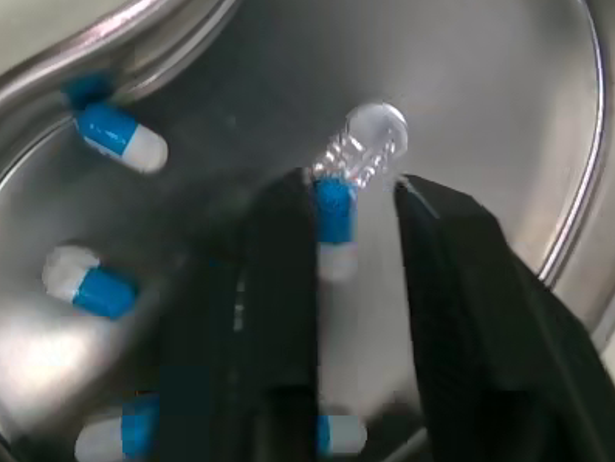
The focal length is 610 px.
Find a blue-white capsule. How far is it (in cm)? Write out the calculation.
Pixel: (76, 278)
Opposite edges: (46, 260), (131, 303)
Span in the image = √((131 − 46)² + (303 − 260)²) = 95 px
Physical span ≈ 1.9 cm
Depth = focal length × physical span ÷ span in the image = 610 × 1.9 ÷ 95 = 12.2 cm
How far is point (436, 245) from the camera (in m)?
0.08
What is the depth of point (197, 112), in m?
0.13
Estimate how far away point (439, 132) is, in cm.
14.5
